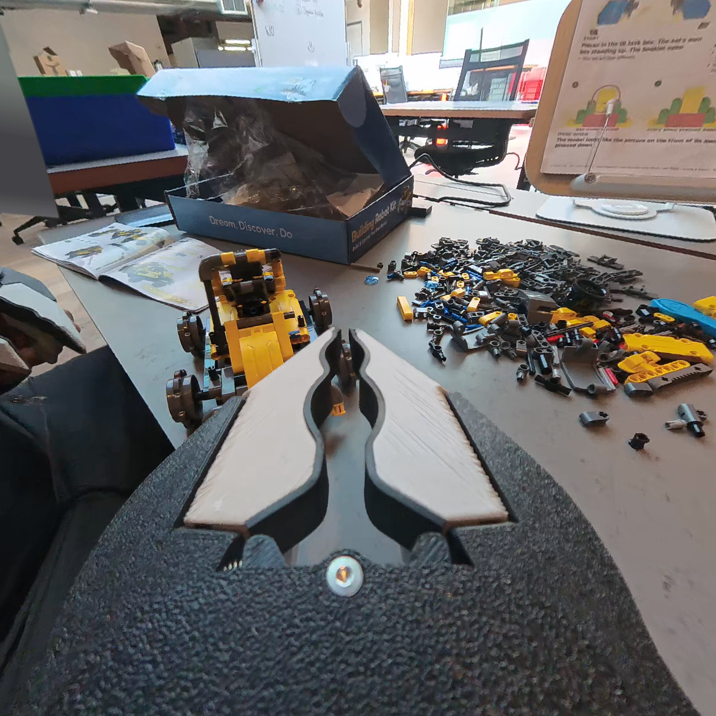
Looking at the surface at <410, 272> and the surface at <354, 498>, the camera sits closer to the surface at <354, 498>.
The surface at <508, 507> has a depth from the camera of 6.7 cm.
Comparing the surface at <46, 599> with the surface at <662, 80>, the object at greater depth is the surface at <662, 80>.
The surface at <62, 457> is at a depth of 31.5 cm.
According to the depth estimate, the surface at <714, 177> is 40.1 cm from the camera.
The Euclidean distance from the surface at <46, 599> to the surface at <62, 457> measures 13.8 cm.
